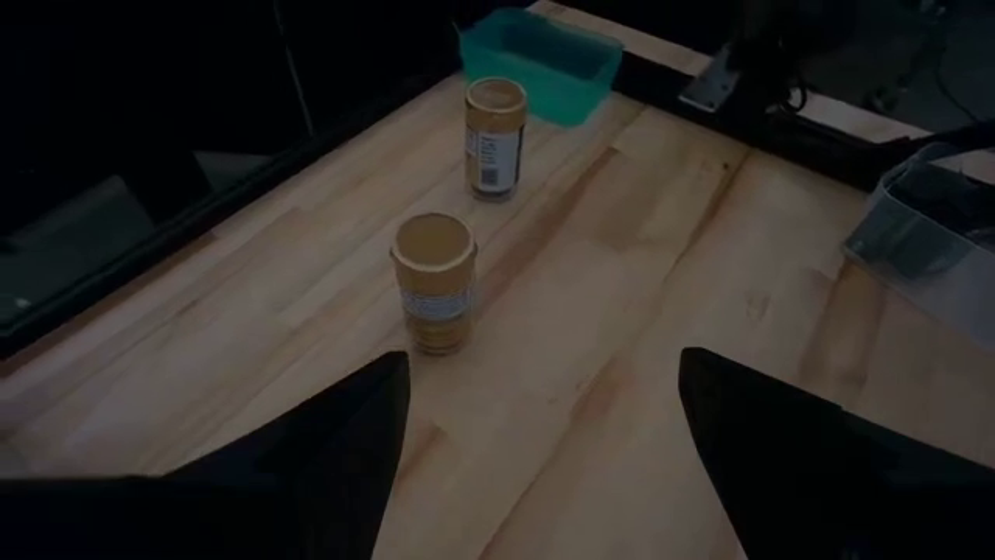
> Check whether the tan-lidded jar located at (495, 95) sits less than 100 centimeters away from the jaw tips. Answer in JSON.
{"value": true}
